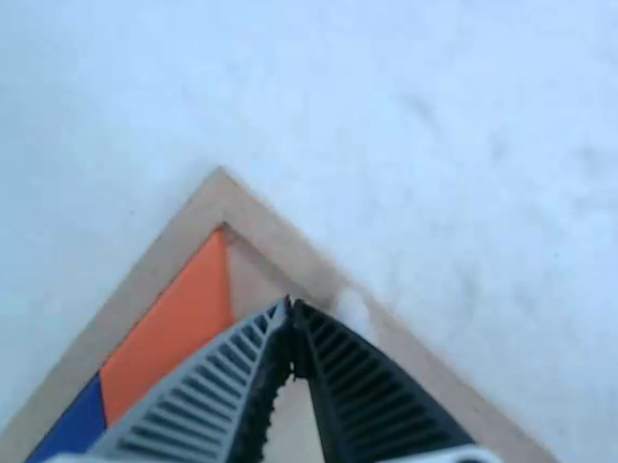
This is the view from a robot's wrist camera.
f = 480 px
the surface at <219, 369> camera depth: 0.10 m
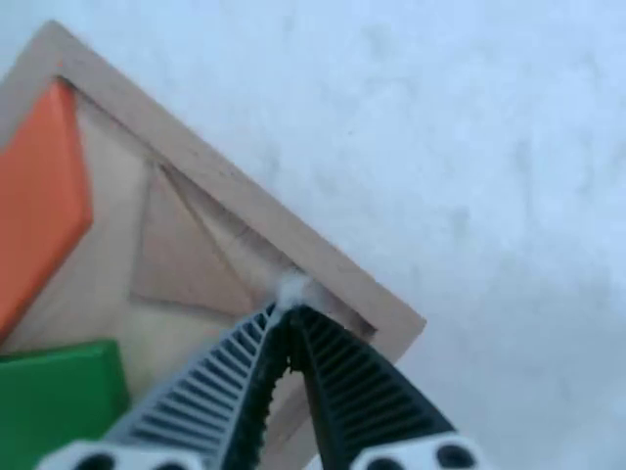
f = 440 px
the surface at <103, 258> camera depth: 0.12 m
